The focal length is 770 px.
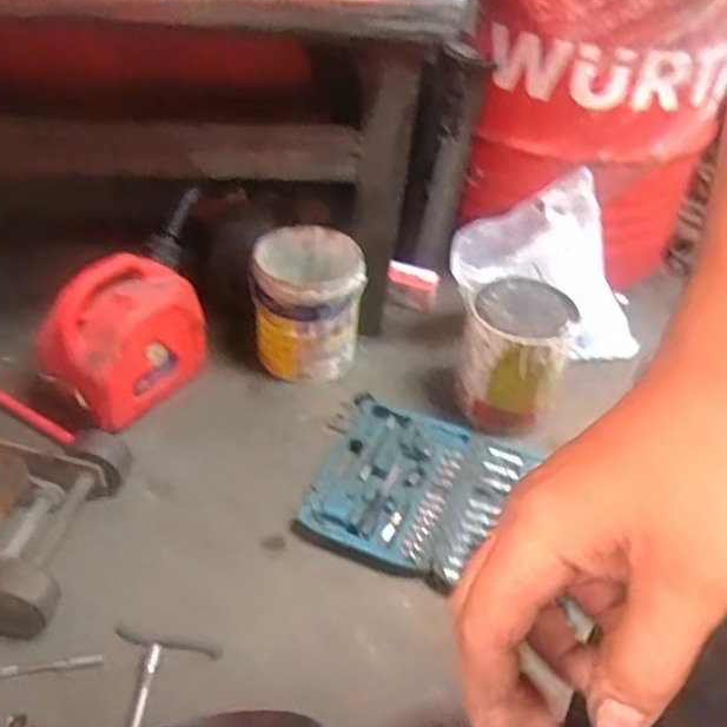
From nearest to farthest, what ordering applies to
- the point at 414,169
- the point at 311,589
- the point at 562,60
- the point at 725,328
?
the point at 725,328
the point at 311,589
the point at 562,60
the point at 414,169

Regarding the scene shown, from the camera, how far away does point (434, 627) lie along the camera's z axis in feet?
3.138

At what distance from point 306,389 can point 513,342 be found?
36.4 cm

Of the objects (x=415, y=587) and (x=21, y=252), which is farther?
(x=21, y=252)

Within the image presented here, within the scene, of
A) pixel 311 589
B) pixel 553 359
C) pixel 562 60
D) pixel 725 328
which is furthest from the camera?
pixel 562 60

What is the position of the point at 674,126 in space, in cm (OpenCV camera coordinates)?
(55.8, -42.5, 139.2)

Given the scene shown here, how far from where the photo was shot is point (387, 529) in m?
1.052

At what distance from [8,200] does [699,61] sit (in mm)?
1186

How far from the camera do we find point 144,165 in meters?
1.132

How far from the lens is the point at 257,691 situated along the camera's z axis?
89.5 centimetres

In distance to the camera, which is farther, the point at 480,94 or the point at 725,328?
the point at 480,94

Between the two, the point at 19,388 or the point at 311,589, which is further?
the point at 19,388

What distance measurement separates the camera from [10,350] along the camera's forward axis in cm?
128.5

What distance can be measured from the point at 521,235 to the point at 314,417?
1.568ft

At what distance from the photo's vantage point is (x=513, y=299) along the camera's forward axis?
4.084ft

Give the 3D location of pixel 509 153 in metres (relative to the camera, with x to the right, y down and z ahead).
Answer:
(0.264, -0.379, 1.399)

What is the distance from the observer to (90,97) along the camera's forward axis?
1236 mm

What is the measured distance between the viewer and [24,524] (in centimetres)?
102.3

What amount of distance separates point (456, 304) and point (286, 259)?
38.1 cm

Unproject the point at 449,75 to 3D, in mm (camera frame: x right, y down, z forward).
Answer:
(146, -490, 1318)

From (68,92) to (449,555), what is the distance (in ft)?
2.961

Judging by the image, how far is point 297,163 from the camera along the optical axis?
3.832 ft

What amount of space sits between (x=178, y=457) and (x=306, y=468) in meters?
0.201
